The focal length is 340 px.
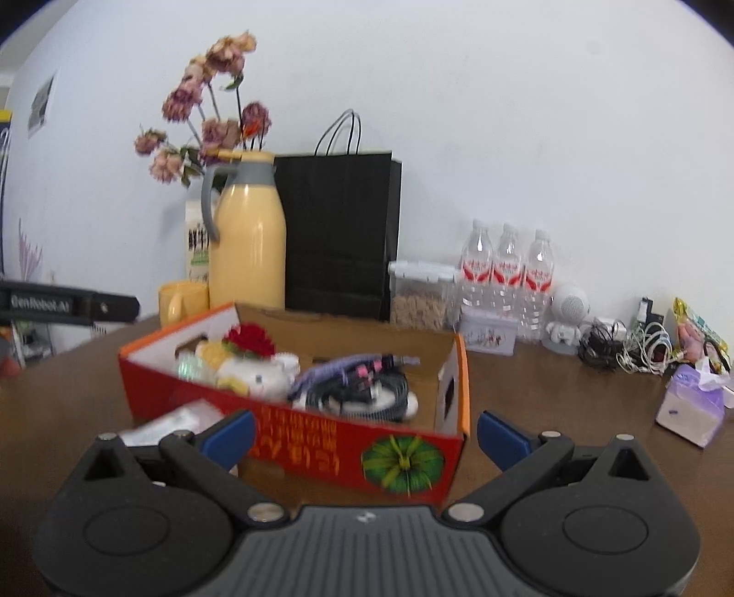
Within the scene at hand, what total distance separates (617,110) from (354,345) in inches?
29.87

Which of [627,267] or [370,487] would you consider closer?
[370,487]

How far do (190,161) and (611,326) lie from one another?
96.5 centimetres

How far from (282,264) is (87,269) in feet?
3.587

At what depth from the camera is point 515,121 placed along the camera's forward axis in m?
0.560

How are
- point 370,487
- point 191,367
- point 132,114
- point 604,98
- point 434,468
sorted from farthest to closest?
point 132,114
point 604,98
point 191,367
point 370,487
point 434,468

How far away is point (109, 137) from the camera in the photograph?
0.837 meters

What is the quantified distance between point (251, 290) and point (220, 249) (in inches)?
3.47

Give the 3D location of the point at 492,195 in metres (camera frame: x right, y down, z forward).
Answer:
(0.255, -0.276, 0.623)

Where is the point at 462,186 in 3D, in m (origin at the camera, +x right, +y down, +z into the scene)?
(0.194, -0.297, 0.635)

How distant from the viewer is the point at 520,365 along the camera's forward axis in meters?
0.534

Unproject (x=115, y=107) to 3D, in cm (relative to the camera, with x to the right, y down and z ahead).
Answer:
(-93.3, -83.3, 79.6)

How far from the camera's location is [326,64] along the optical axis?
2.028 feet

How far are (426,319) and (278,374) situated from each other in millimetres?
324

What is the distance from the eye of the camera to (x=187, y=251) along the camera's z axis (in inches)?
24.54

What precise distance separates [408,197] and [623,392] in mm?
557

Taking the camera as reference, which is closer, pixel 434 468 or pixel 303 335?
pixel 434 468

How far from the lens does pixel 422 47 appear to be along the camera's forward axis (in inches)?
21.81

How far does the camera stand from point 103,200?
91.6 centimetres

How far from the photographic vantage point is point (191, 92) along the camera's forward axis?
0.457 metres

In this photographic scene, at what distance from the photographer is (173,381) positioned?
25.9 cm

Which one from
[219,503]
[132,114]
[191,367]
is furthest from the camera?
[132,114]
